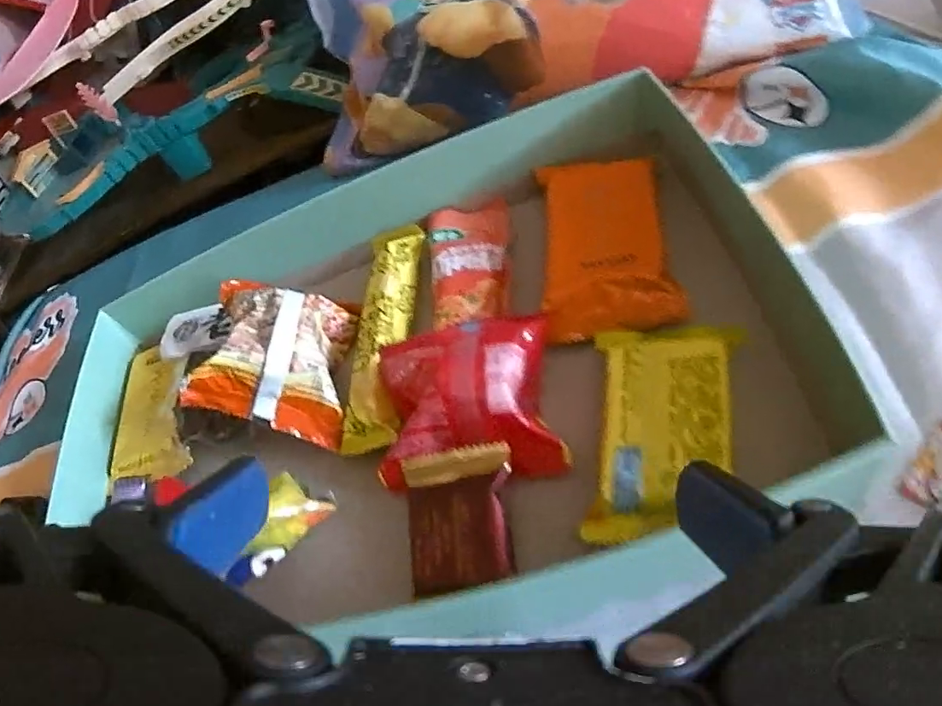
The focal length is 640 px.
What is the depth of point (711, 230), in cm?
30.7
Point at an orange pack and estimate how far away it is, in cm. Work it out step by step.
Position in the image: (605, 247)
Endpoints: (547, 257), (662, 236)
Span in pixels = √((662 − 547)² + (257 − 236)²) = 117 px
True span ≈ 5.6 cm
Distance = focal length × true span / span in pixels = 640 × 5.6 / 117 = 30.6 cm
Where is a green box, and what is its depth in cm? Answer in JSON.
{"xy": [600, 598], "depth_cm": 20.9}
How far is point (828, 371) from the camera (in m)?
0.205
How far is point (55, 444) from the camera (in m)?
0.407
